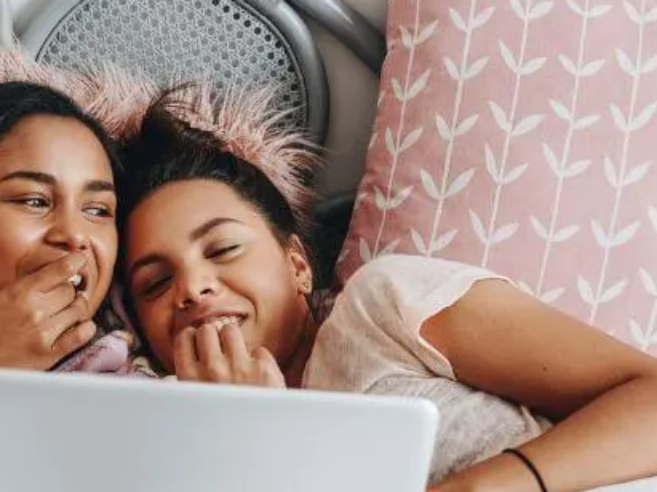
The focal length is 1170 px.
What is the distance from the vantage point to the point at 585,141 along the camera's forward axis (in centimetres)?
150

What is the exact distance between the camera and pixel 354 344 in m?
1.27

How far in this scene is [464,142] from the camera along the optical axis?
1509 millimetres

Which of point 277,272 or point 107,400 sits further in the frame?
point 277,272

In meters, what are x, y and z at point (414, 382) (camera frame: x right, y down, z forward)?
(0.09, 0.14, 1.25)

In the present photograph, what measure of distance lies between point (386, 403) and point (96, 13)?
0.96 metres

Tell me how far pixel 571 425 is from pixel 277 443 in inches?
20.2

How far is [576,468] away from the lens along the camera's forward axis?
3.83 feet

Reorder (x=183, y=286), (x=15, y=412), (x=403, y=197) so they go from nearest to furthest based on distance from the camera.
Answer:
(x=15, y=412) → (x=183, y=286) → (x=403, y=197)

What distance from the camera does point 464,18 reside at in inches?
60.5

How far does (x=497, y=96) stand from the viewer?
59.5 inches

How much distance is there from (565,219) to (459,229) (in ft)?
0.40

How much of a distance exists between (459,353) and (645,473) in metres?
0.21

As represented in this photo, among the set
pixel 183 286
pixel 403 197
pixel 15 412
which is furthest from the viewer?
pixel 403 197

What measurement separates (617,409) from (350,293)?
0.29m

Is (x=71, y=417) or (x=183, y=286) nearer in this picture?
(x=71, y=417)

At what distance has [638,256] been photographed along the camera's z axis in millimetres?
1500

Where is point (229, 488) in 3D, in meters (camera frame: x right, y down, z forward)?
(-0.07, 0.16, 0.78)

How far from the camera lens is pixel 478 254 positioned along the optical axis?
1486 millimetres

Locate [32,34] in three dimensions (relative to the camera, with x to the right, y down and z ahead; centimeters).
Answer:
(-39, -29, 153)

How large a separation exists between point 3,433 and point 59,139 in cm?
67

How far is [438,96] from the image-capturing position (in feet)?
5.01

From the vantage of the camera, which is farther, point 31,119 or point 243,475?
point 31,119
